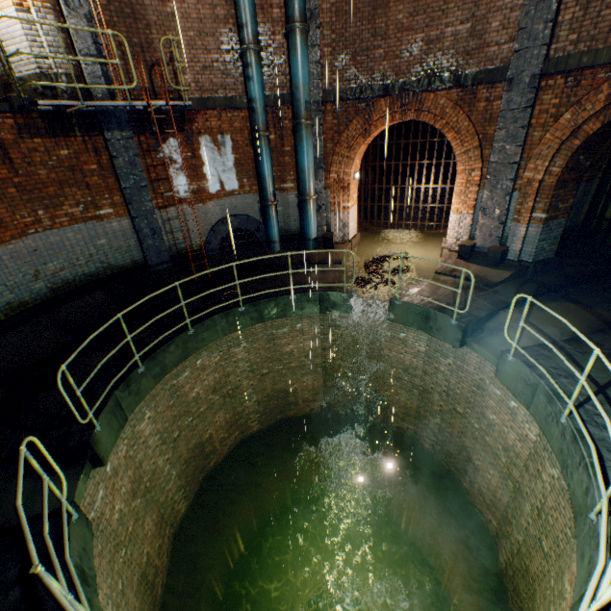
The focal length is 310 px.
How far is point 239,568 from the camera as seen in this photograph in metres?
11.7

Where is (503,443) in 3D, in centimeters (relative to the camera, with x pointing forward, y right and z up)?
(670, 431, -299)

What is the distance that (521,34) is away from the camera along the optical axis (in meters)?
6.85

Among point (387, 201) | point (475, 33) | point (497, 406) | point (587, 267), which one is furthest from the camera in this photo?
point (387, 201)

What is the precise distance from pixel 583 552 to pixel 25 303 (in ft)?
35.2

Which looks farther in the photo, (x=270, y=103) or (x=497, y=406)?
(x=270, y=103)

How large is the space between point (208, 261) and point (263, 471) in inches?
320

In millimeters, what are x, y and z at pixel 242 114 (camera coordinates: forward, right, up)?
(9265, -1881, 5756)

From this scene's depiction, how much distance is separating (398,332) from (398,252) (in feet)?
13.1

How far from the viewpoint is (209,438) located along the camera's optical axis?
9129 mm

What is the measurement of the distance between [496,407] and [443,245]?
532 centimetres

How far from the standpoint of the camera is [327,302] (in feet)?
28.5

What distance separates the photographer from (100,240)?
8416mm

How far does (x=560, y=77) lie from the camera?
6.78m

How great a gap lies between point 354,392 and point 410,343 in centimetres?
300

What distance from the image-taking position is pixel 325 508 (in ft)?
44.7

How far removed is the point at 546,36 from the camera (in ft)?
21.6

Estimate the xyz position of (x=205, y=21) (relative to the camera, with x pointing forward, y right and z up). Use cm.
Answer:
(810, -263, 746)

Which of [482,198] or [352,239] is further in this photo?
[352,239]

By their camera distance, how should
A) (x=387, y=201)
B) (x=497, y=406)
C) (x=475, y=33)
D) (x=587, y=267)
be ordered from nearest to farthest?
(x=497, y=406) → (x=475, y=33) → (x=587, y=267) → (x=387, y=201)

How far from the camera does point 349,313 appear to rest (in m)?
8.73

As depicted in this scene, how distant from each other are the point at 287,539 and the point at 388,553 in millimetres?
4104

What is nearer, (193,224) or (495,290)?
(495,290)
